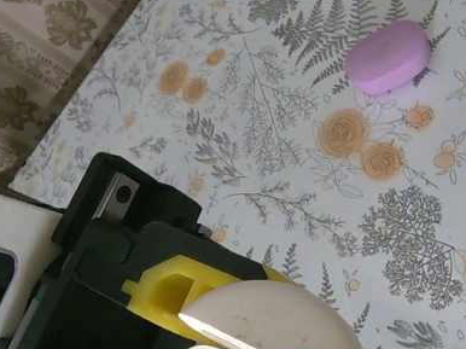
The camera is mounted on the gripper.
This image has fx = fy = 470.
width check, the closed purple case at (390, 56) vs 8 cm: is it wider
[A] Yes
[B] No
B
